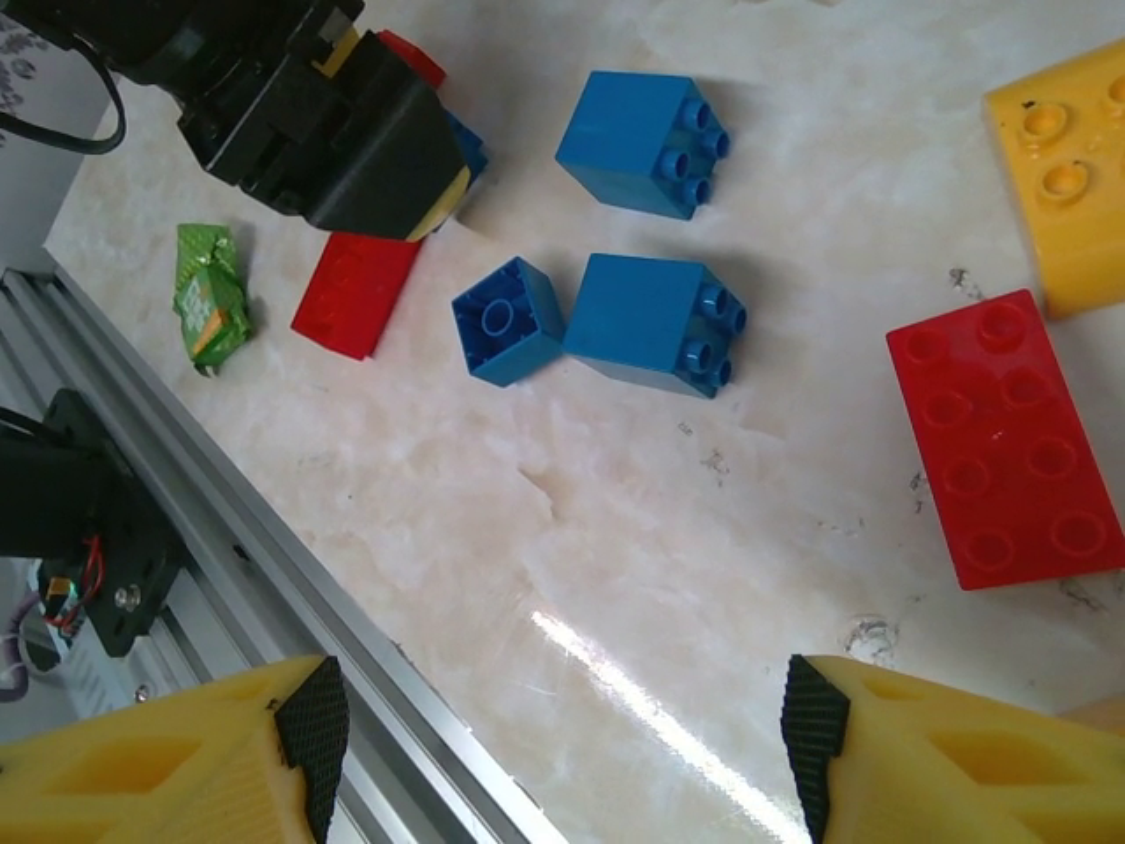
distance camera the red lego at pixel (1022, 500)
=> approximately 5.8 inches
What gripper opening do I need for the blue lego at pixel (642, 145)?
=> approximately 1.9 inches
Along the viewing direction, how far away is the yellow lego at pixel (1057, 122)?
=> approximately 6.2 inches
